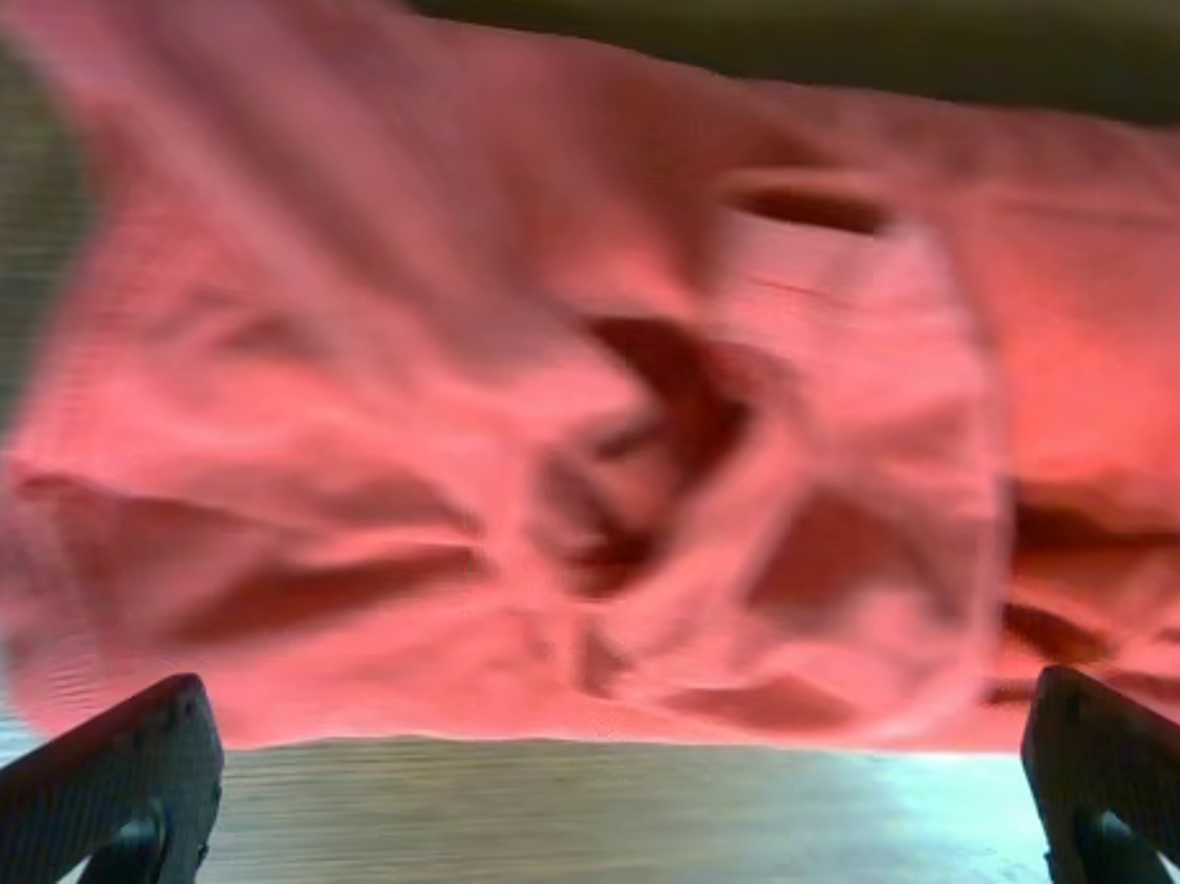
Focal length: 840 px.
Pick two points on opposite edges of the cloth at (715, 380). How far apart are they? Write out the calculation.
Physical size: about 13.0 cm
Edge pixels: (705, 741), (724, 81)
Size in the image = sqrt((724 - 705)^2 + (741 - 81)^2) = 660 px
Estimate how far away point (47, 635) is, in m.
0.150
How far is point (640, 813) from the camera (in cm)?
20.4
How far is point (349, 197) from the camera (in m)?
0.121
